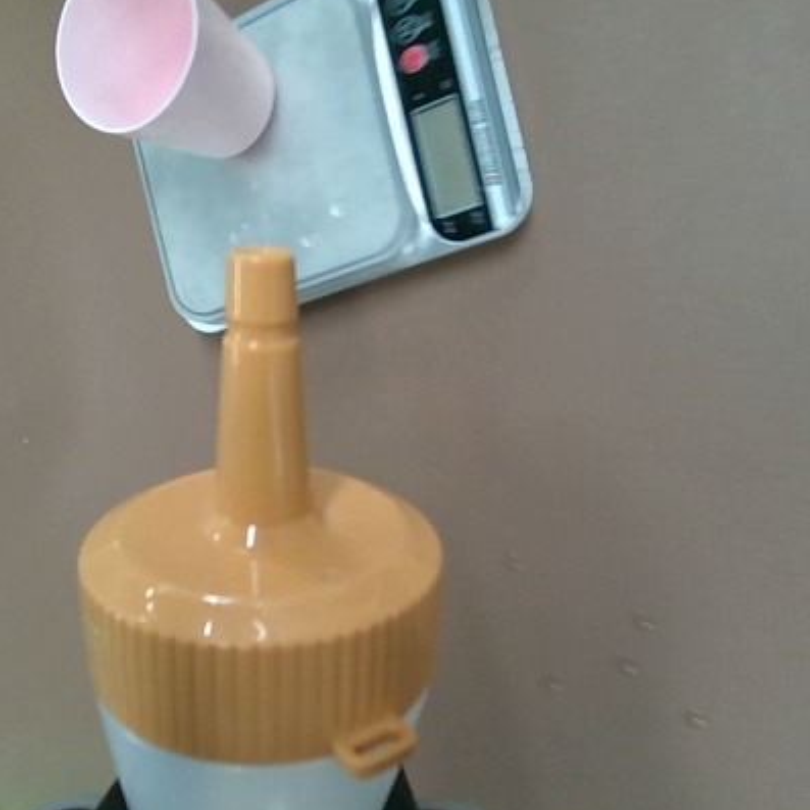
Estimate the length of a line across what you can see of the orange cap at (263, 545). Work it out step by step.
Actual size ~ 5.9 cm
Endpoints: (241, 761), (293, 260)
Size in pixels = sqrt((293 - 241)**2 + (761 - 260)**2) = 504 px
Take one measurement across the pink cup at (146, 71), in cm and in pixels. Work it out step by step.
Actual size ~ 10.0 cm
Endpoints: (58, 71), (270, 71)
Size in pixels = 270 - 58 = 212 px
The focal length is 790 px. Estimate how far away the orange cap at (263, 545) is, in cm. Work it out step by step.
Depth = focal length * actual size / size in pixels = 790 * 5.9 / 504 = 9.2 cm
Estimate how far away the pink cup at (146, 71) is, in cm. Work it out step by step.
Depth = focal length * actual size / size in pixels = 790 * 10.0 / 212 = 37.3 cm
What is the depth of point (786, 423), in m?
0.36
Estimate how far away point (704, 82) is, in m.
0.35
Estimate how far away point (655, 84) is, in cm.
36.0
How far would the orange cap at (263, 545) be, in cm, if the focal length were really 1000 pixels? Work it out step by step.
Depth = focal length * actual size / size in pixels = 1000 * 5.9 / 504 = 11.7 cm
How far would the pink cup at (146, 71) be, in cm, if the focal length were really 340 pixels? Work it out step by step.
Depth = focal length * actual size / size in pixels = 340 * 10.0 / 212 = 16.0 cm
